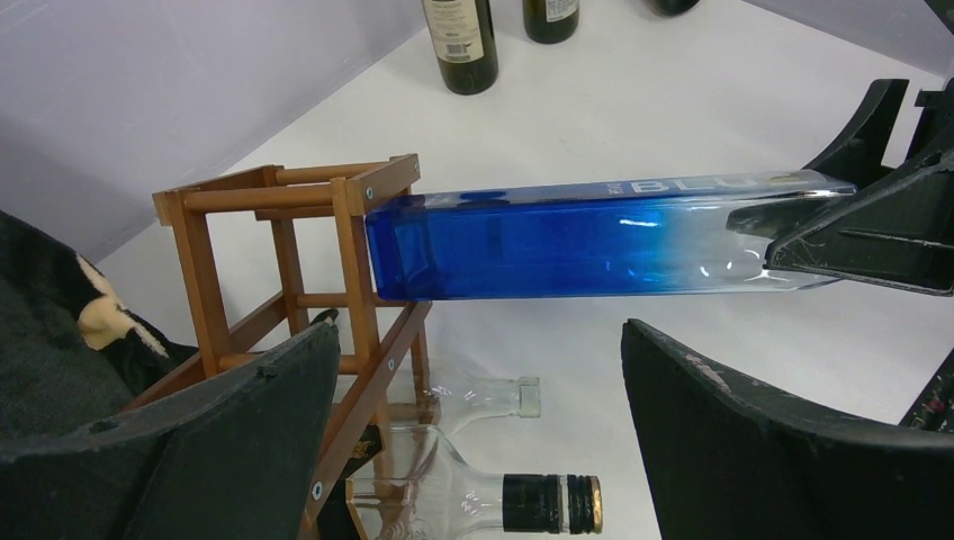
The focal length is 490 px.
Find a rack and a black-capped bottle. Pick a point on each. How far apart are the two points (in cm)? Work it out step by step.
Rack: at (335, 191), depth ~ 26.7 cm
Black-capped bottle: at (451, 38), depth ~ 55.0 cm
Difference across the image ~ 22.5 cm
Depth difference = 55.0 - 26.7 = 28.3 cm
Distance = sqrt(difference across the image**2 + depth difference**2) = sqrt(22.5**2 + 28.3**2) = 36.2 cm
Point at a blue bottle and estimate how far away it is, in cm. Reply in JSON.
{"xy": [660, 235], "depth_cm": 27.9}
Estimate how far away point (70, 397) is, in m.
0.316
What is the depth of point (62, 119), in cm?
48.9
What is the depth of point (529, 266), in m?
0.292
